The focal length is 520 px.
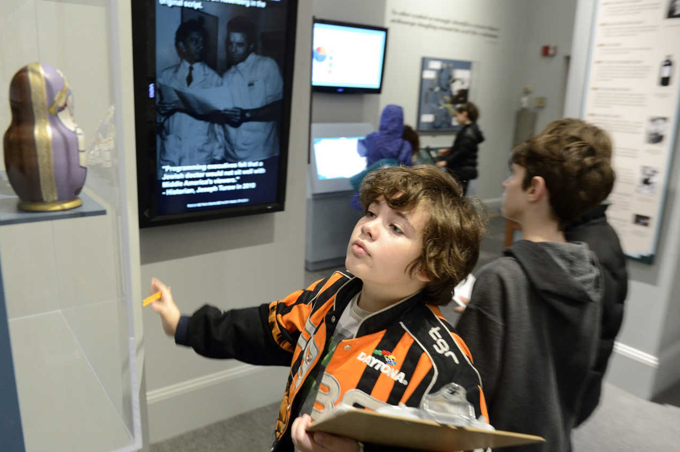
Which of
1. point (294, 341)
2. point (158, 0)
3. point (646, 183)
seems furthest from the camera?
point (646, 183)

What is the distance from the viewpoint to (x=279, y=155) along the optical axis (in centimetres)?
231

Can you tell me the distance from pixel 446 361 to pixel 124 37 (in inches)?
35.6

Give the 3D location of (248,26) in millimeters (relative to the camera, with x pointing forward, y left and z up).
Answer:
(2076, 366, 795)

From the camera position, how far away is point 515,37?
724 cm

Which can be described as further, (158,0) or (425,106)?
(425,106)

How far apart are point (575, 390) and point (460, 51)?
5977 mm

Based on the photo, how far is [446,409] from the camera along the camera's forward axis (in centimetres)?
91

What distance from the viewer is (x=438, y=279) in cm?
104

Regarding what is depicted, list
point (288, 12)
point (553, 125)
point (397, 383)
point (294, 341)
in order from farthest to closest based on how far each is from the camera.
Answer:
point (288, 12) > point (553, 125) > point (294, 341) > point (397, 383)

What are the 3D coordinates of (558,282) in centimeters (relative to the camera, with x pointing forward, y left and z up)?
(127, -53, -14)

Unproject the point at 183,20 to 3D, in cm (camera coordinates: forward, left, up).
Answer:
(191, 57, 75)

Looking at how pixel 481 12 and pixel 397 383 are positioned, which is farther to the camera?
pixel 481 12

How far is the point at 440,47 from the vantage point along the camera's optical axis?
6.41 meters

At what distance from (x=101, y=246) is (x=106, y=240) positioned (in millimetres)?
18

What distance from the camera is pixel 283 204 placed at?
2.39 metres

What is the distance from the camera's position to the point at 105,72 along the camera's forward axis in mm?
1085

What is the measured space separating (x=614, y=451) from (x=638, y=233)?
1.14 meters

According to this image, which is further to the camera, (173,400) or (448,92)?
(448,92)

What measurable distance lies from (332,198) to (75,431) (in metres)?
3.71

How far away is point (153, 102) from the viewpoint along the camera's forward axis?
6.18 ft

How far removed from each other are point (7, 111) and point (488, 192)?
7127 mm

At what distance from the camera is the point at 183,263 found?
7.41ft
